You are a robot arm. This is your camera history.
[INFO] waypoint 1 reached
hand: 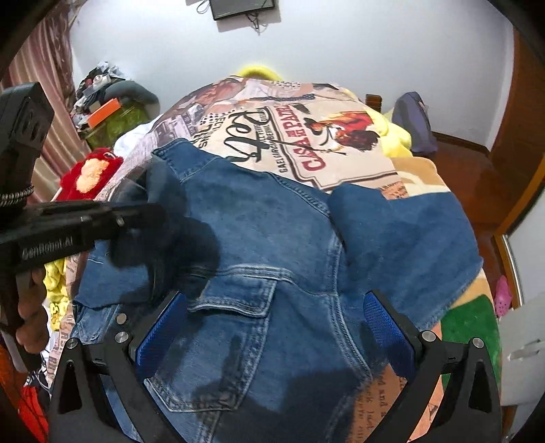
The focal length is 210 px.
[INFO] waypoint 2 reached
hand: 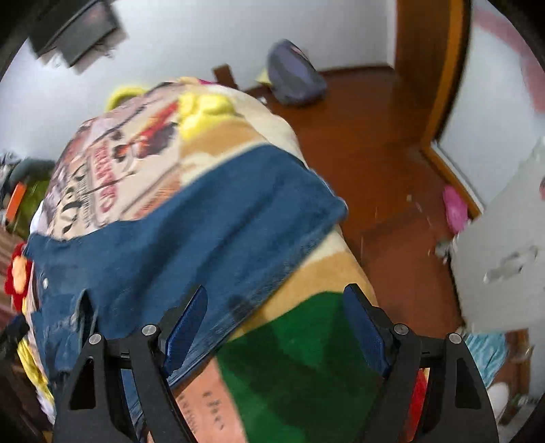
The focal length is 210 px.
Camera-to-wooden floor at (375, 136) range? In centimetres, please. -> 94.5 centimeters
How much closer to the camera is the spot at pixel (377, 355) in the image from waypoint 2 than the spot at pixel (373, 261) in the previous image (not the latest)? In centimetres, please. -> 10.9 centimeters
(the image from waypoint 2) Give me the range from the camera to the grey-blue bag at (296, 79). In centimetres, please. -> 102.6 centimeters
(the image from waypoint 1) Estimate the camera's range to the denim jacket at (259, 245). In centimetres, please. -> 23.4 centimeters
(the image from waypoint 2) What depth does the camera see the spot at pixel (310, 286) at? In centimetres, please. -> 16.0 centimeters
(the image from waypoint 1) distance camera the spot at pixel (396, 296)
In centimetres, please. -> 16.3 centimeters
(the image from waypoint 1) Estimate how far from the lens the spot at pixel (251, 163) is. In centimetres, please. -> 32.2 centimeters
